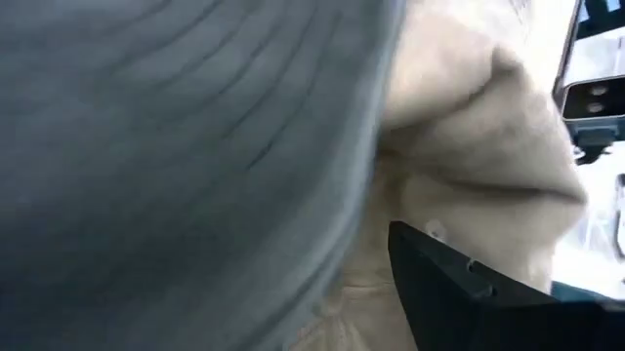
The spot at (602, 23) lies at roughly 20.1 in from the camera.
The spot at (514, 292) lies at roughly 2.4 in from the camera.
The spot at (431, 282) lies at roughly 3.0 in from the camera.
The spot at (449, 256) lies at roughly 3.1 in from the camera.
The spot at (483, 320) lies at roughly 2.3 in from the camera.
The spot at (422, 281) lies at roughly 3.2 in from the camera.
The distance between the lens and the spot at (409, 240) is 3.5 in.
The spot at (602, 23) and the spot at (431, 282) sit about 26.6 in from each other.
